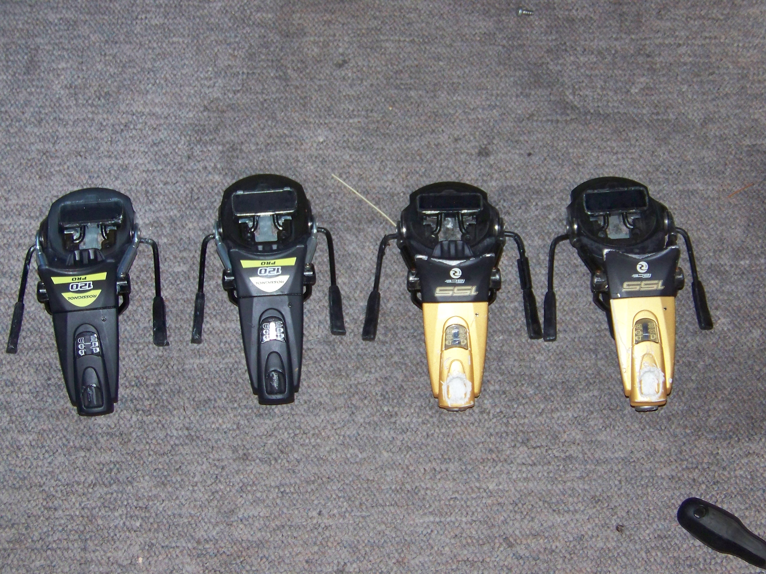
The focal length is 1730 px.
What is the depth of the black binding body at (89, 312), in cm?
138.4
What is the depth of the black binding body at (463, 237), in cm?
140.2
